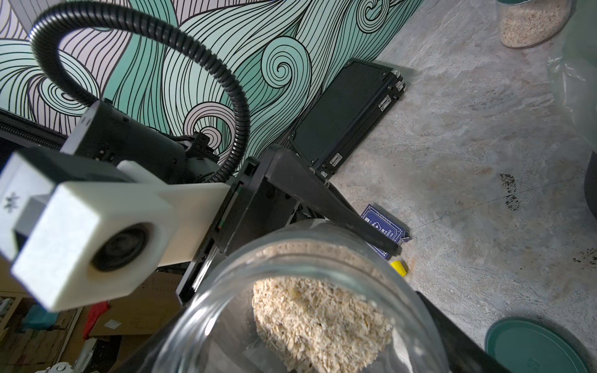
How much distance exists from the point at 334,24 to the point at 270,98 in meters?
0.253

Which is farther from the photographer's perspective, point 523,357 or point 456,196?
point 456,196

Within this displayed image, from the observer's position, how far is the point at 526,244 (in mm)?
277

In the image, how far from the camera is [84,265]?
0.063 meters

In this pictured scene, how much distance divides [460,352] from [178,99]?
66.0cm

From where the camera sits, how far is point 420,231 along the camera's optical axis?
368mm

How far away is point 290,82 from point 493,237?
571 millimetres

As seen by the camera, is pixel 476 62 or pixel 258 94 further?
pixel 258 94

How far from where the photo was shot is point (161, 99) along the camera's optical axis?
1.737ft

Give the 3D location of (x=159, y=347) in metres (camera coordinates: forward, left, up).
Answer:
(0.068, 0.047, -0.050)

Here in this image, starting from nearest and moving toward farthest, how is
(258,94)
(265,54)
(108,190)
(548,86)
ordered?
(108,190) < (548,86) < (265,54) < (258,94)

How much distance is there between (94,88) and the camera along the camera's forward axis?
0.474 m

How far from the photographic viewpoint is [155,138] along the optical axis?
150 millimetres

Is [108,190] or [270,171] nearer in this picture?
[108,190]

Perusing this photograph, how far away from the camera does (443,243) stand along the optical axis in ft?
1.111

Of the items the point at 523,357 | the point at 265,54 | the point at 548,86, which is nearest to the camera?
the point at 523,357

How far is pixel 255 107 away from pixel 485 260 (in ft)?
2.013

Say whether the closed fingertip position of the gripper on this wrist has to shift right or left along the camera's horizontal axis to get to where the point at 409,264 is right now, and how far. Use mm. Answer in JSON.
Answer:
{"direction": "right", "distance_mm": 181}

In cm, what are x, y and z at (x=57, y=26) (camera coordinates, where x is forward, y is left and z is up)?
(7.5, 8.9, 5.3)

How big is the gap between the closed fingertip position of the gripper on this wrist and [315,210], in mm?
42

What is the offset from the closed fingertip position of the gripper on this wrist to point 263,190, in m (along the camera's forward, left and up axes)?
(0.029, 0.025, 0.047)

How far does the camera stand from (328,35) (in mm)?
578

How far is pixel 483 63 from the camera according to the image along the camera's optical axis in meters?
0.408

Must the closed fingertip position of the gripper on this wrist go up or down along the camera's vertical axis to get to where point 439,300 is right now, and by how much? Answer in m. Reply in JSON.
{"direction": "down", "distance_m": 0.112}

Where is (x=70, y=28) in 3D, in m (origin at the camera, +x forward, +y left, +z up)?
(0.077, 0.086, 0.053)

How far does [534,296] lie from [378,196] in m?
0.250

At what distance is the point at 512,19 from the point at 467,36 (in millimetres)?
130
